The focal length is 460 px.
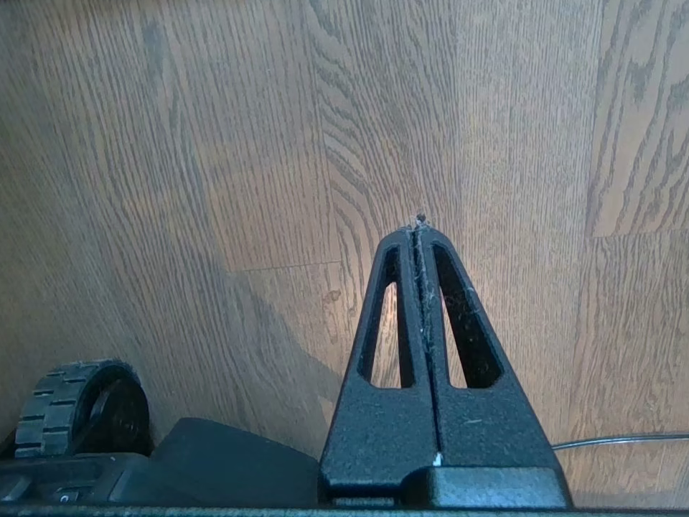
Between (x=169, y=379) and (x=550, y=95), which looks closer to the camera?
(x=550, y=95)

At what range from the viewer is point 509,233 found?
0.440 metres

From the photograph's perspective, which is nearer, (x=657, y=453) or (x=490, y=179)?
(x=490, y=179)

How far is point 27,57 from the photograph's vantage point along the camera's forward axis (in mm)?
425

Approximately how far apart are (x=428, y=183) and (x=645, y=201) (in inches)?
8.06

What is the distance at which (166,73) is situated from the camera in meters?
0.421

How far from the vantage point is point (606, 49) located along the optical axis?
369 mm

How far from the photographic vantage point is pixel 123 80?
42.6cm

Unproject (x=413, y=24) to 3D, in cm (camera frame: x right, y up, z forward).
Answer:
(5.7, 19.5, 38.1)

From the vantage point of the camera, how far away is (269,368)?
53.9cm

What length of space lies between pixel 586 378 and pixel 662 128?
27.1 centimetres

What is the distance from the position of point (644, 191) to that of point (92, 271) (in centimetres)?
56.0

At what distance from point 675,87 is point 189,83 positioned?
42.4 cm

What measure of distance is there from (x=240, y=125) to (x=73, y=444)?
33.2 centimetres

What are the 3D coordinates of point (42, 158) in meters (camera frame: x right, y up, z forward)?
(-0.287, 0.096, 0.461)

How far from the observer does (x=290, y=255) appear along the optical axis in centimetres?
47.9

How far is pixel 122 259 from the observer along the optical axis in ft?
1.638

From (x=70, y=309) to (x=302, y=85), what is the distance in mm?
357

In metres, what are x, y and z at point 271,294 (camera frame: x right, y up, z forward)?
(-0.076, -0.038, 0.500)

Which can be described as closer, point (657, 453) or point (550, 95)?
point (550, 95)

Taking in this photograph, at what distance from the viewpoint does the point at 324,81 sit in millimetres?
408
